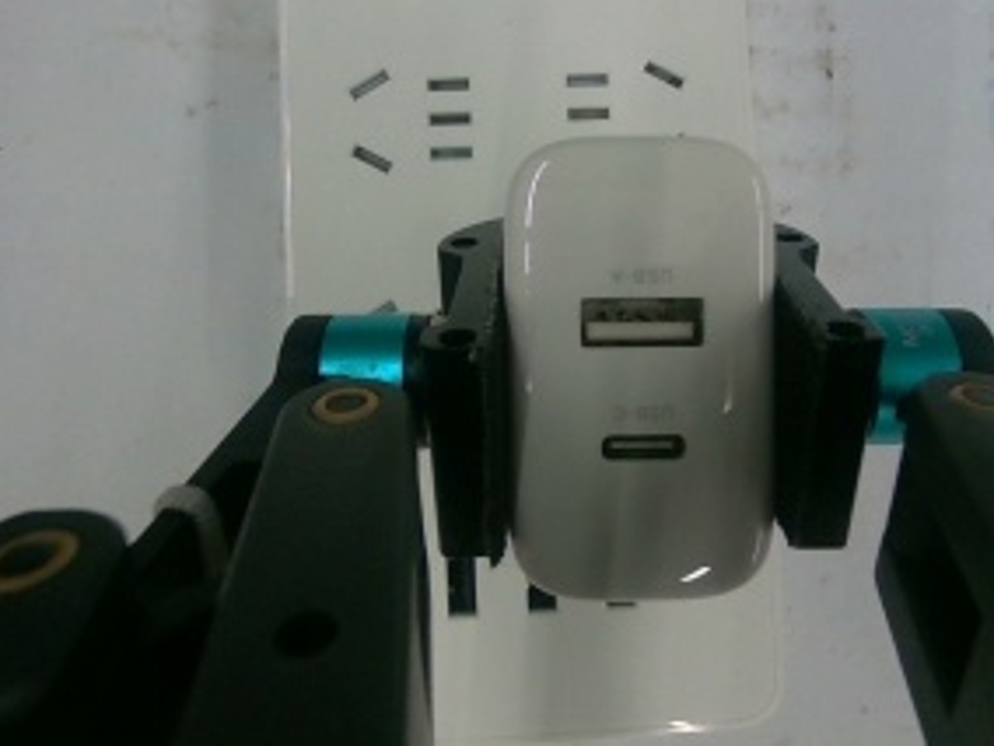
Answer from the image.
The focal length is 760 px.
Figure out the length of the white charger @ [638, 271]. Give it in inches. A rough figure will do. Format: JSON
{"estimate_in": 2}
